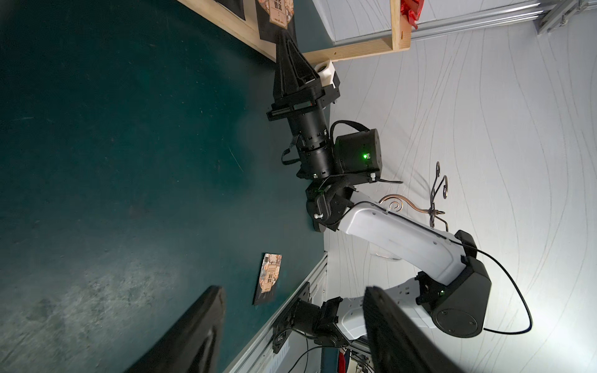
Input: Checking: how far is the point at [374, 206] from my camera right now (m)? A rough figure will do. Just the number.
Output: 0.34
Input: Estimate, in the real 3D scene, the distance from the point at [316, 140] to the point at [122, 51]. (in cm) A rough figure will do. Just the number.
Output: 22
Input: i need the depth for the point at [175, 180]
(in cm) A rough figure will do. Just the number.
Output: 23
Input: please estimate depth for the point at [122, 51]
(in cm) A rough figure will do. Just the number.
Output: 18
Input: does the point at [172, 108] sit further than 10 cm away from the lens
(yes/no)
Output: Yes
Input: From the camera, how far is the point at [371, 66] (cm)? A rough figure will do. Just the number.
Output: 74
